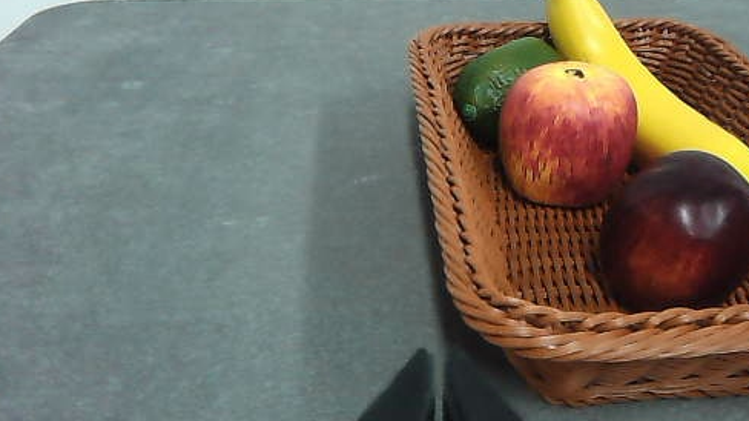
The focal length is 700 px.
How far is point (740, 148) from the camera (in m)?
0.336
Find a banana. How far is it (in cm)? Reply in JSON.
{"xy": [671, 126], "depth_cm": 36.1}
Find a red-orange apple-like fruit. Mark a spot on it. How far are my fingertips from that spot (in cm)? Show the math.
Where the fingertips would meet: pixel (445, 368), depth ≈ 12.3 cm
Red-orange apple-like fruit: pixel (570, 111), depth ≈ 32.9 cm
Ahead = object depth − fingertip depth = 32.9 − 12.3 = 20.6 cm
Right of the fingertips ≈ 6.0 cm
Down from the fingertips ≈ -7.2 cm
Total distance = √(ahead² + right² + down²) = √(20.6² + 6.0² + (-7.2)²) = 22.6 cm
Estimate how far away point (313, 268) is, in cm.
33.7
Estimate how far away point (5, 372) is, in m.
0.277
